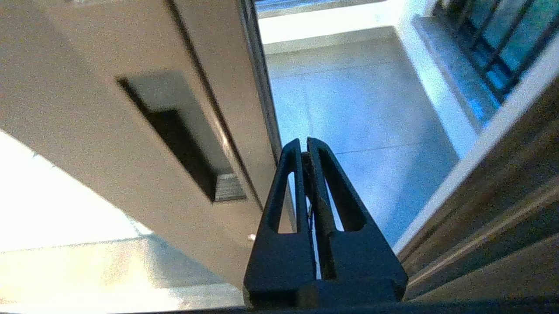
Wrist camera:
- the spot at x=354, y=171 depth: 124 cm
- estimated depth of the spot at x=384, y=226: 110 cm
- point-to-point distance the spot at x=384, y=226–the spot at x=354, y=171: 26 cm
